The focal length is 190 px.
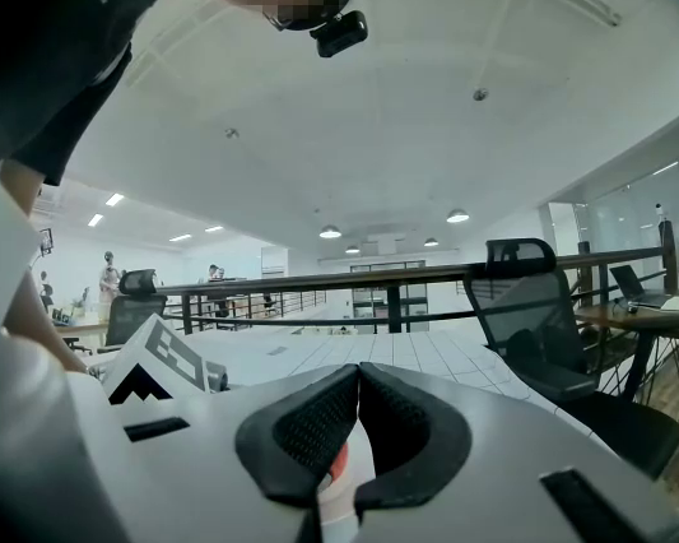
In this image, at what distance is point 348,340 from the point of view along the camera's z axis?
0.71 m

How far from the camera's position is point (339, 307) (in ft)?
23.97

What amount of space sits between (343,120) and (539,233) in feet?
13.45

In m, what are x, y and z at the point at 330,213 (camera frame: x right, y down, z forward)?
(-0.261, -1.592, 5.188)

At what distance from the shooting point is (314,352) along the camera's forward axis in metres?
0.62

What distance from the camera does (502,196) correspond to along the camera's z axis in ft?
10.46

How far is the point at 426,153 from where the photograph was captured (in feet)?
10.11

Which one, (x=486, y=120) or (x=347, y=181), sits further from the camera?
(x=347, y=181)

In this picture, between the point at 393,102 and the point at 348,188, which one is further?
the point at 348,188

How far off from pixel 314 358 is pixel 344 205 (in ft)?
15.57

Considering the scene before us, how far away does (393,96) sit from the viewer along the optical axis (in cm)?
204.9

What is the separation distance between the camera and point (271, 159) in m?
3.24

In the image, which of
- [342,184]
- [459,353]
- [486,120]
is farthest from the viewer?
[342,184]

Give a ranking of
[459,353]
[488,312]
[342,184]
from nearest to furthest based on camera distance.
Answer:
[459,353] → [488,312] → [342,184]

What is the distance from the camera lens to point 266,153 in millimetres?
3070

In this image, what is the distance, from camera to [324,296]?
7.40m

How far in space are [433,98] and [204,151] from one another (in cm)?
375.0

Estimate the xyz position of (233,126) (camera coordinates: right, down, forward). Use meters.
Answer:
(-1.696, -2.203, 2.415)

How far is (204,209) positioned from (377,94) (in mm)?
3479

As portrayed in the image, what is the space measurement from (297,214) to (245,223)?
147.7 cm

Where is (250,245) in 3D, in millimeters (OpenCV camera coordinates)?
(-2869, -823, 5977)

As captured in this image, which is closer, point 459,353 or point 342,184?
point 459,353

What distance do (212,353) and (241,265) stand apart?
5.87 metres
